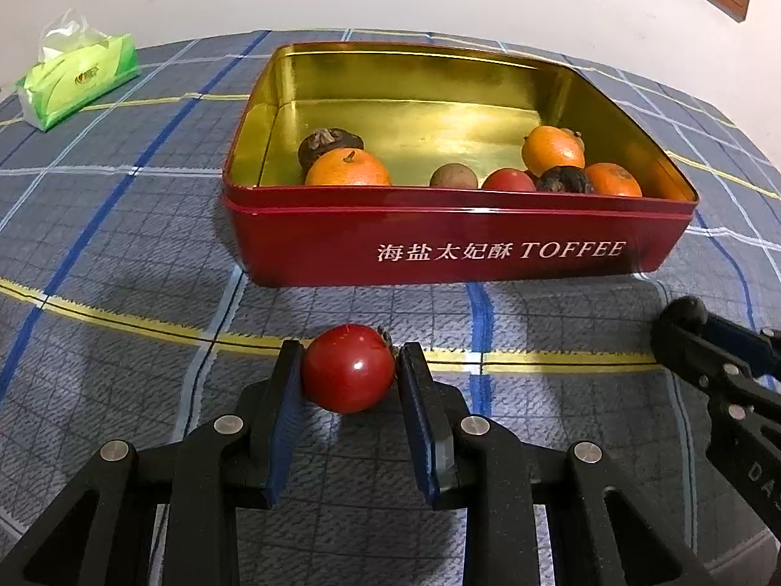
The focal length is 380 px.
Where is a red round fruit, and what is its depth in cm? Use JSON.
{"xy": [349, 366], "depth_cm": 10.3}
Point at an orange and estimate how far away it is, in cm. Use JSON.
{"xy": [342, 167], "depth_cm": 16.6}
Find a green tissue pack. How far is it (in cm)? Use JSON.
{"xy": [83, 63], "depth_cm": 28.5}
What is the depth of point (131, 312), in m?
0.150
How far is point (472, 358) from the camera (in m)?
0.138
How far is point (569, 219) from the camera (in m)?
0.138
